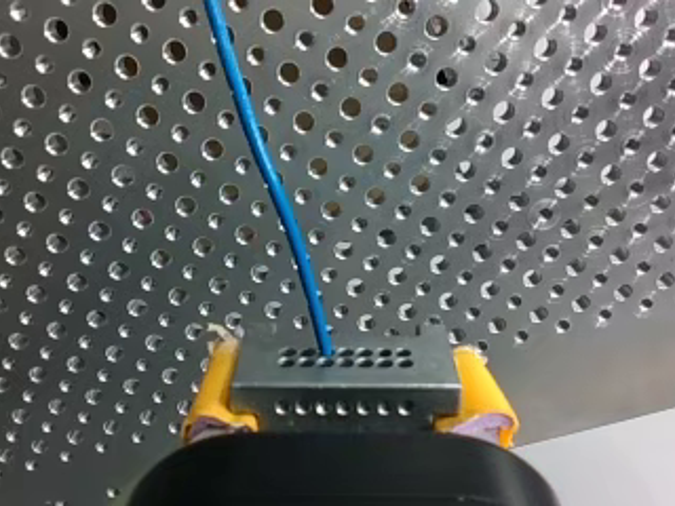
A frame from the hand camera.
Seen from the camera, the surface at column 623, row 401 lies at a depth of 32.7 centimeters.
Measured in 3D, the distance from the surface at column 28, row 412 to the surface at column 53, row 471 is 3.9 centimeters.
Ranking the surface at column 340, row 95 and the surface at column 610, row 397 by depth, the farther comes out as the surface at column 610, row 397.
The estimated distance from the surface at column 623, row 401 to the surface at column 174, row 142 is 25.6 centimeters.
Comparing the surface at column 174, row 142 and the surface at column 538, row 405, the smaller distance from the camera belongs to the surface at column 174, row 142.
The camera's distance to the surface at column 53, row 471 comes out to 33.3 centimeters.
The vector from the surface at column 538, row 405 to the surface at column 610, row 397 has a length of 3.7 centimeters.
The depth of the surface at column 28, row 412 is 31.7 centimeters.
